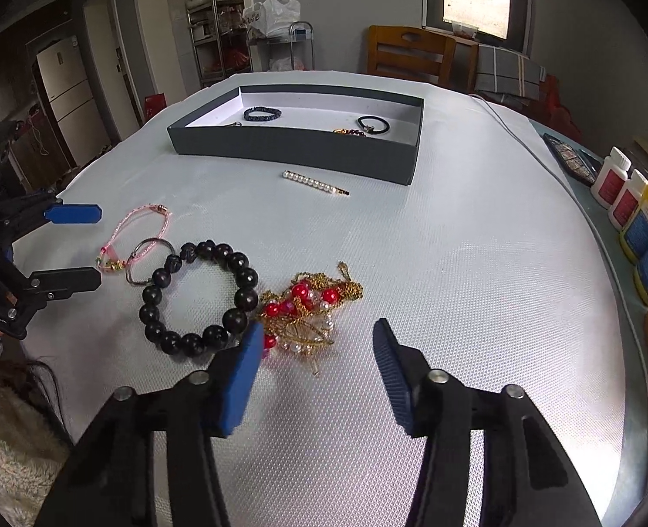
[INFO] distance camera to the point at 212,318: 151 mm
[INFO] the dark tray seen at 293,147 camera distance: 238 mm
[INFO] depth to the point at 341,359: 135 mm
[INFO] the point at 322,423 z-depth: 114 mm
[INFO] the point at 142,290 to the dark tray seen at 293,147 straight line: 182 mm
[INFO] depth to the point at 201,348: 130 mm
